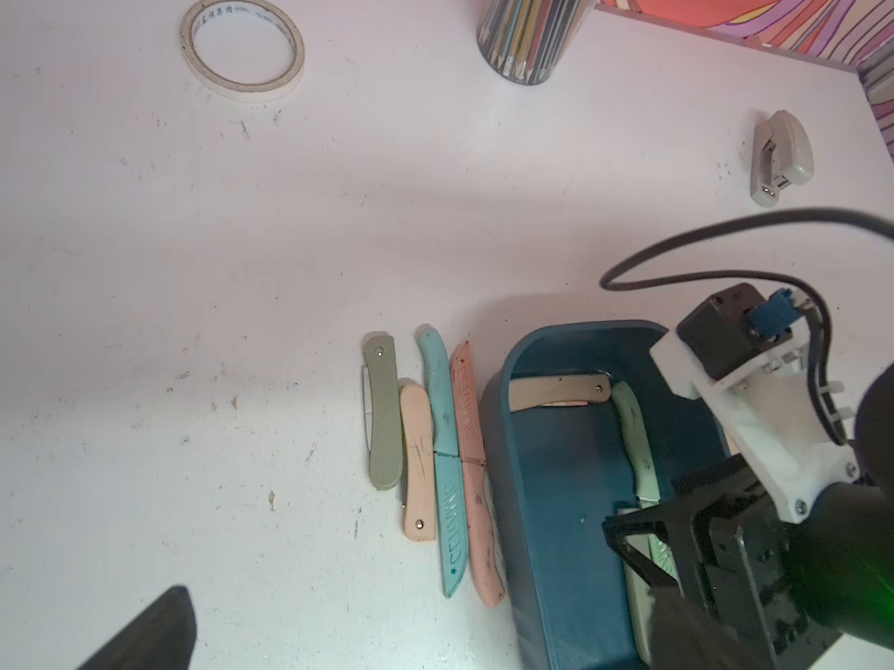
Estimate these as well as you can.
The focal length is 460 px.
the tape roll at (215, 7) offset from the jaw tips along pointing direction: 0.38 m
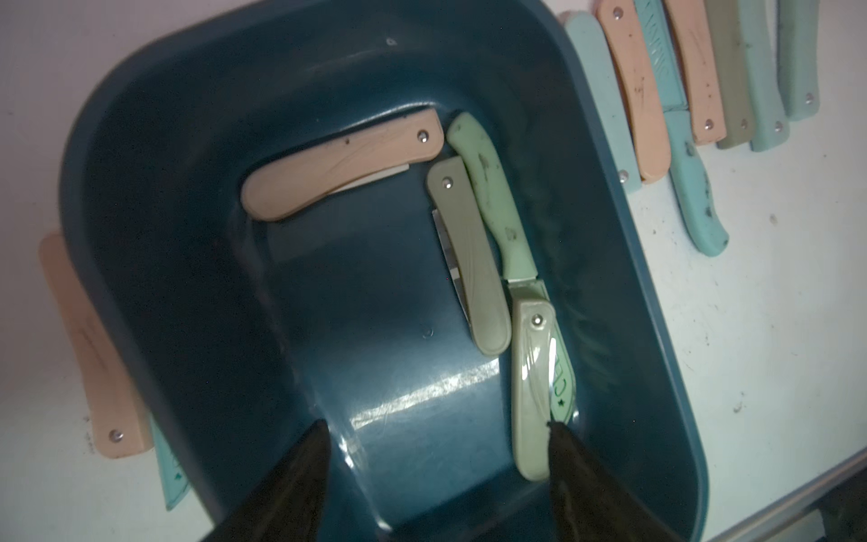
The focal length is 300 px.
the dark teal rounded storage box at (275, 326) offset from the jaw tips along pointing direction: 0.06 m
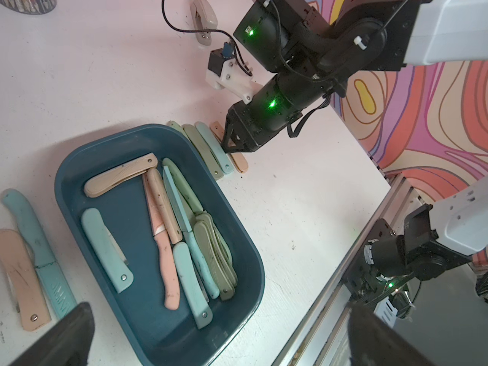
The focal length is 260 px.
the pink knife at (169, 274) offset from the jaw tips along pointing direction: 0.16 m
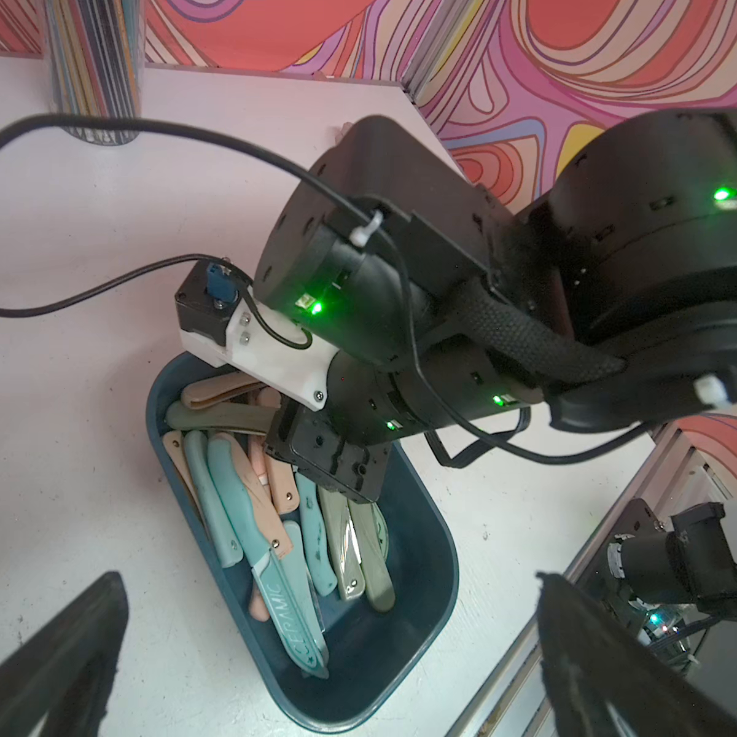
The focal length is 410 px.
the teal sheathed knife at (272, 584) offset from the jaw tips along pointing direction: 0.13 m
